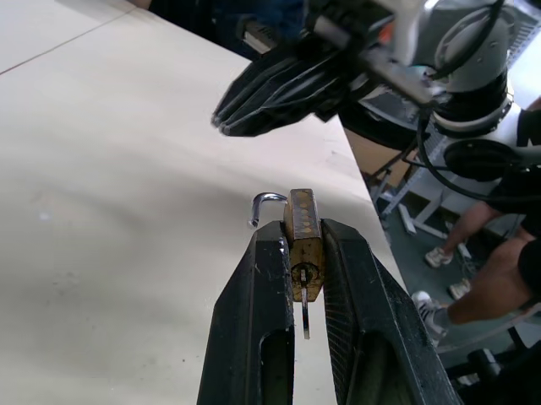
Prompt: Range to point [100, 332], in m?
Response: 0.158m

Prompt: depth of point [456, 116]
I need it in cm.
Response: 27.7cm

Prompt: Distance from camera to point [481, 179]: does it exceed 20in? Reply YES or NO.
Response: NO

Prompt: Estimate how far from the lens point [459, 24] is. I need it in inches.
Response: 8.2in

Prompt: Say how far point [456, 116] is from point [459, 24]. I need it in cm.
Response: 8.7cm

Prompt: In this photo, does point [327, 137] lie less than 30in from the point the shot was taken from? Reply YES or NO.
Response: YES

